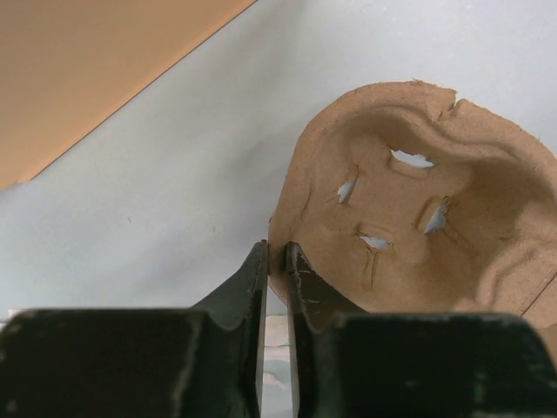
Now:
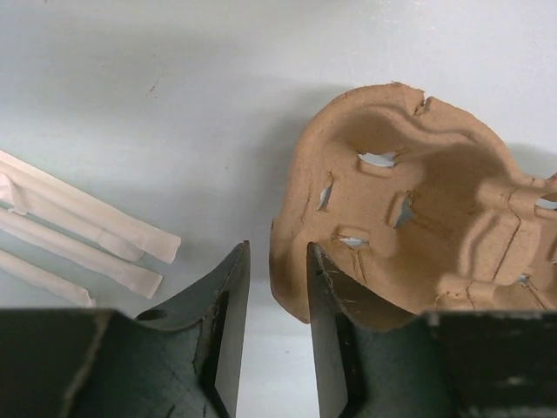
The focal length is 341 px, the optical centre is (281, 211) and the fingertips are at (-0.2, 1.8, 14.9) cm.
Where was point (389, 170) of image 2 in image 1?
[424, 171]
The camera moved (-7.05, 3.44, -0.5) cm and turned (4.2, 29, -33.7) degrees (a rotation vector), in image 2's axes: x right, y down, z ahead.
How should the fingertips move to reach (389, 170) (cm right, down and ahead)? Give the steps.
Match in image 1: (424, 171)
Lens distortion: small
With the camera's turn undone = (424, 171) rotated by (-4.2, -29, 33.7) degrees = (244, 229)
Shift in x = 244 − 389 = -145 px
Pixels from centre = 244 − 281 = -37 px
Depth = (focal length × move right − pixels from centre × move ahead) / shift = (341 × (-7.05) − (-37) × (-0.5)) / (-145) = (-2404.05 − 18.5) / (-145) = -2422.55 / (-145) = 16.7 cm
Right of the camera = (x − centre x) × depth / focal length = (389 − 281) × 16.7 / 341 = 5.3 cm
Down from the camera = (y − centre y) × depth / focal length = (170 − 211) × 16.7 / 341 = -2.0 cm
From the fingertips = (right, down, depth) − fingertips = (5.3, -2.0, 16.7) − (-0.2, 1.8, 14.9) = (5.5, -3.8, 1.8) cm
If I closed now, would that point be between the fingertips? no
